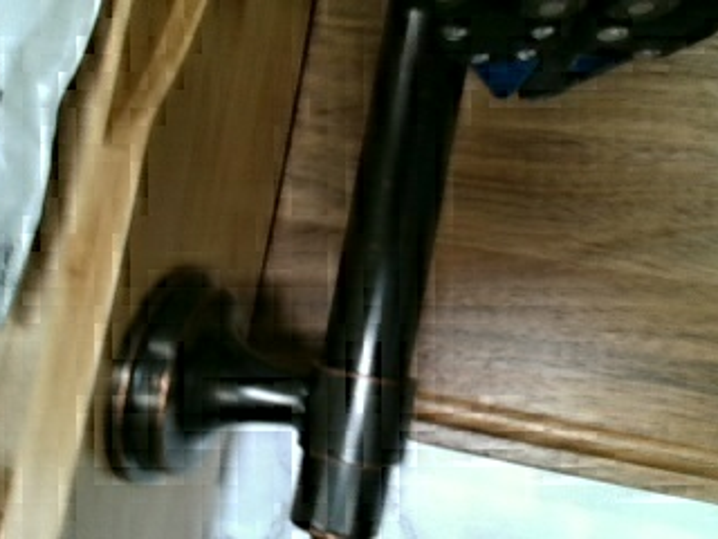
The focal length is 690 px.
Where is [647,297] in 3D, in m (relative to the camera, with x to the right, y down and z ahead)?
(0.089, 0.009, 0.212)

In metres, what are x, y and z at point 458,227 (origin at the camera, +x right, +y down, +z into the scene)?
(0.032, -0.013, 0.222)

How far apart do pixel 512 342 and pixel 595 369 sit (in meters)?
0.026

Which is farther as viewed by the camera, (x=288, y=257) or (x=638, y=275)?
(x=288, y=257)

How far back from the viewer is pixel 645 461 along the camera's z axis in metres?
0.209

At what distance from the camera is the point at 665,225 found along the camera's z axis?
0.697 feet

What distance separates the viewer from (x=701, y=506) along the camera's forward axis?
0.702ft

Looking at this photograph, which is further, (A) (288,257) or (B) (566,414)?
(A) (288,257)

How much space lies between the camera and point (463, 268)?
0.221 metres

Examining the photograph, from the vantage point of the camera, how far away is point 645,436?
20.9cm

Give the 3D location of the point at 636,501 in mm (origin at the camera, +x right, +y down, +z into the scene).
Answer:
(88, 74, 218)

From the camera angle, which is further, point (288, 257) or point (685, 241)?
point (288, 257)

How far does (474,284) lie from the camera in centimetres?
22.0

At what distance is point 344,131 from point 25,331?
12.2 cm

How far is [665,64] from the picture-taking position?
21.7 cm

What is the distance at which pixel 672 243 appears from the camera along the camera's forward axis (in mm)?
212

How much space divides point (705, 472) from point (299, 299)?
13.7 cm

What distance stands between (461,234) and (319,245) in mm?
47

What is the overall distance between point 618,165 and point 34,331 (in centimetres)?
19.3

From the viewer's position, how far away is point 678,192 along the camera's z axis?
21.3 centimetres
